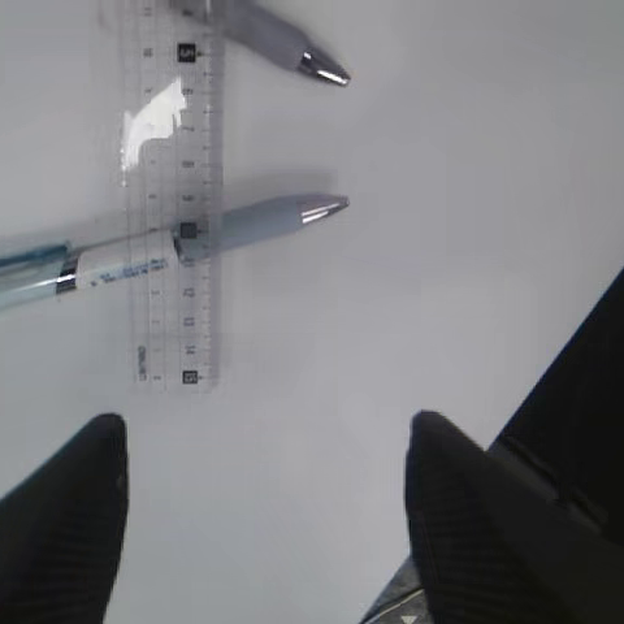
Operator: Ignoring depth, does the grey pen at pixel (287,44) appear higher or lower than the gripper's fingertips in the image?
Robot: Higher.
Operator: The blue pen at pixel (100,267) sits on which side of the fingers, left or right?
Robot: Left.
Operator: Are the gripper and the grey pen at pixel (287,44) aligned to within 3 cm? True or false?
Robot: False.
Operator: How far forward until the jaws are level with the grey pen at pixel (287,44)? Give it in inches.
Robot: 3.5 in.
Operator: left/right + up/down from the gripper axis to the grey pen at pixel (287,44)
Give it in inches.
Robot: 0.2 in to the right and 2.9 in up.
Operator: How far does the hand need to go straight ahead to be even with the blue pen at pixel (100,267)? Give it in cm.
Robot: 8.5 cm.
